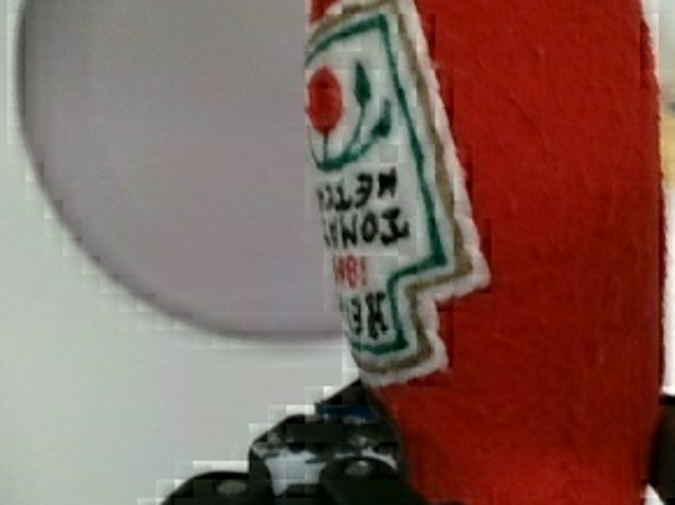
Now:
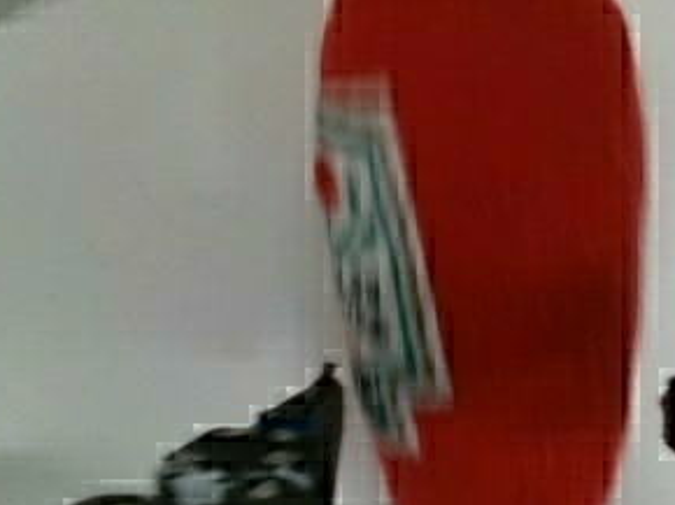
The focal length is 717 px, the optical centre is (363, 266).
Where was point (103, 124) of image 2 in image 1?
out of view
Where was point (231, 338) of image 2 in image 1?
out of view
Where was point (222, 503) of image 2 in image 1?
on the gripper
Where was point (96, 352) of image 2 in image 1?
out of view
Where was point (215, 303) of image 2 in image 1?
out of view
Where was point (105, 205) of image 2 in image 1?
out of view
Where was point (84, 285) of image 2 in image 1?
out of view
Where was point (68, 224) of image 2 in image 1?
out of view
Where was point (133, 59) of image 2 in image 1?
out of view
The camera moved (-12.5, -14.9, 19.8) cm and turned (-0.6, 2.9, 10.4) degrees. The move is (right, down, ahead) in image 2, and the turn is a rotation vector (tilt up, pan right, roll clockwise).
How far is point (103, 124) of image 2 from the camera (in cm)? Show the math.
Match in image 1: out of view, so can't triangulate
Depth by eye: about 17.7 cm
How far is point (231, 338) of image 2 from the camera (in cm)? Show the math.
Match in image 1: out of view, so can't triangulate
Depth by eye: about 17.6 cm
